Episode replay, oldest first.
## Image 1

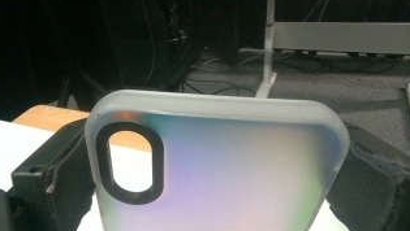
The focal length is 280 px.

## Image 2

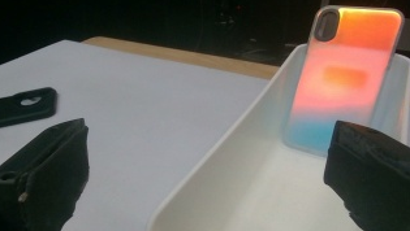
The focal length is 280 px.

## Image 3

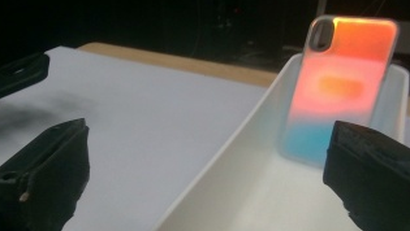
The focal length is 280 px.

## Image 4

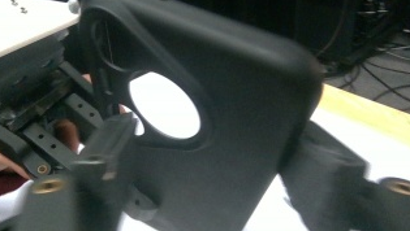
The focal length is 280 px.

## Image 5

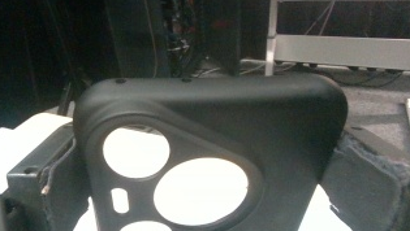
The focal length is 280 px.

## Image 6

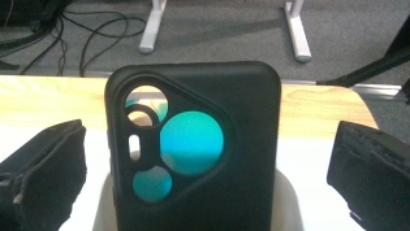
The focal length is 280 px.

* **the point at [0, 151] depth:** 24.7 centimetres
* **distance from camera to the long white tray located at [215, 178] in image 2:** 18.1 centimetres
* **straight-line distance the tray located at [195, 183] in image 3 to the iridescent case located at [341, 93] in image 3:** 19.8 centimetres
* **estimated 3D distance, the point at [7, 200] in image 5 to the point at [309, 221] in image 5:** 36.0 centimetres
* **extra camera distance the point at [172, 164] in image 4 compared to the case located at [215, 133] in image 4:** 3.3 centimetres
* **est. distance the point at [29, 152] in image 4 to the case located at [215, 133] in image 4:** 12.3 centimetres
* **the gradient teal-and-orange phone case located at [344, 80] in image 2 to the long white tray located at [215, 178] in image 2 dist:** 18.5 centimetres
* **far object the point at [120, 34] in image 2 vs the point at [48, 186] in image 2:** the point at [120, 34] in image 2
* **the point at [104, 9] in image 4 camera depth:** 8.5 centimetres
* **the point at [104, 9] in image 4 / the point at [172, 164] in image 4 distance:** 7.3 centimetres
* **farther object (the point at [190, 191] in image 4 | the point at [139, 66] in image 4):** the point at [190, 191] in image 4
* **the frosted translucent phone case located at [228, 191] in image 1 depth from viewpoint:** 8.0 centimetres
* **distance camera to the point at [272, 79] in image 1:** 185.2 centimetres
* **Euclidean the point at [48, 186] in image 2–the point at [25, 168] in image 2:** 0.9 centimetres
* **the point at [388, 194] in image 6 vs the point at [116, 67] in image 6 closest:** the point at [388, 194] in image 6
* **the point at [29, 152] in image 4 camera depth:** 15.6 centimetres
